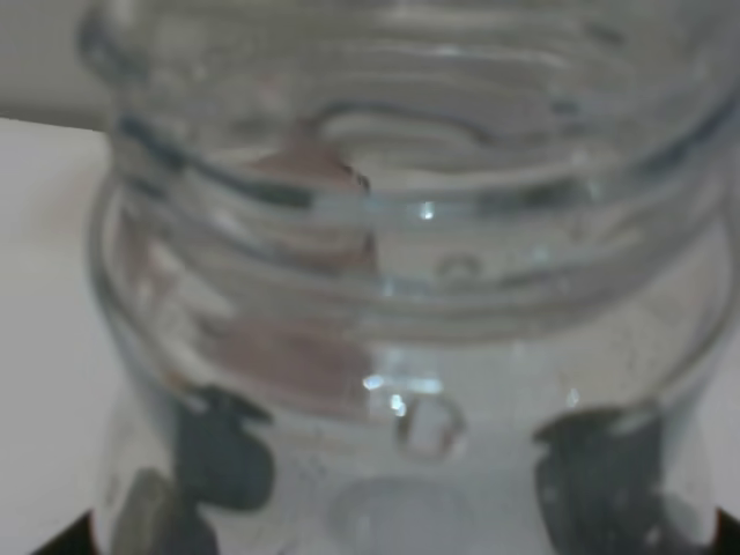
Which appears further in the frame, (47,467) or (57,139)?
(57,139)

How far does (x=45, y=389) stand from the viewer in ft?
1.01

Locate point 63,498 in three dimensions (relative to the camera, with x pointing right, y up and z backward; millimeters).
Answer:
(-118, -84, -271)

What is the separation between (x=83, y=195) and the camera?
410mm

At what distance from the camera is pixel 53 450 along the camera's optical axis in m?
0.29

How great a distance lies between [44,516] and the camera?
0.872 ft

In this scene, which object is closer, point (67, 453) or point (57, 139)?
point (67, 453)

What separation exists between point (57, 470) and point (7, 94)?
28.6 centimetres

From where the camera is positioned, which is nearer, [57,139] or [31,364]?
[31,364]

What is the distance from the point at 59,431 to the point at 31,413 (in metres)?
0.02

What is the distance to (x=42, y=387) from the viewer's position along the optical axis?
0.31 metres

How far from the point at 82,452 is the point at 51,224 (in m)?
0.16

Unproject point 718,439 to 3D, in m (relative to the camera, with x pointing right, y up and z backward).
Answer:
(0.136, -0.064, -0.280)

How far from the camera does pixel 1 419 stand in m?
0.30

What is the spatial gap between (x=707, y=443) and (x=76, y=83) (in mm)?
408

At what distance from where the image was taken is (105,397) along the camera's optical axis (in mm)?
305

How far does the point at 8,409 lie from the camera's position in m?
0.30

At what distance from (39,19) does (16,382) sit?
0.814 ft

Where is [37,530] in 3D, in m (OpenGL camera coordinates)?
(-0.123, -0.092, -0.262)

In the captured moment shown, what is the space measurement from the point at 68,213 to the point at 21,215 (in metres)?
0.03

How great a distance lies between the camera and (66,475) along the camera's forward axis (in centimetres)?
27.8
